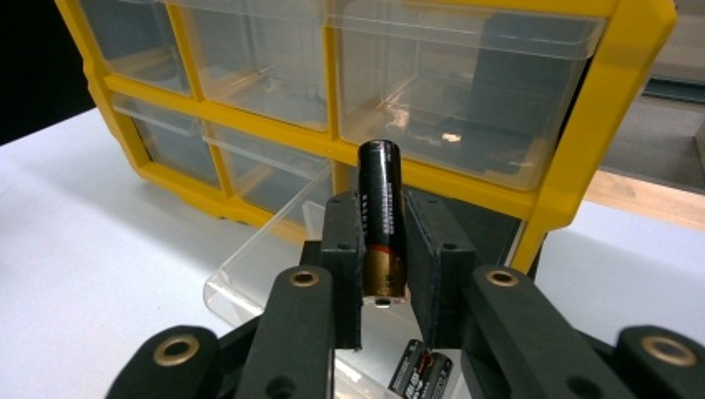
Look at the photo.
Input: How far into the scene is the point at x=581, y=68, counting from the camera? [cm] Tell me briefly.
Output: 13.8 cm.
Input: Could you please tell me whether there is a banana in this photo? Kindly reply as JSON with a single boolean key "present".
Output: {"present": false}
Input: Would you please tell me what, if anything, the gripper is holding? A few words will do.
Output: A black and copper-coloured cylindrical battery
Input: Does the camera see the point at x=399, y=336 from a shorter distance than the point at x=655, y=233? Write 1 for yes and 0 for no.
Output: 1
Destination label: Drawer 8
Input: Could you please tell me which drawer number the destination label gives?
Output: Drawer 8
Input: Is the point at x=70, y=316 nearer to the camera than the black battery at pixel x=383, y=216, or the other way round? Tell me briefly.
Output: The black battery at pixel x=383, y=216, I think.
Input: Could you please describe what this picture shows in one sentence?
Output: A black gripper holds a battery above an open clear drawer with more batteries in it, in front of a yellow-framed cabinet of clear drawers on a white surface.
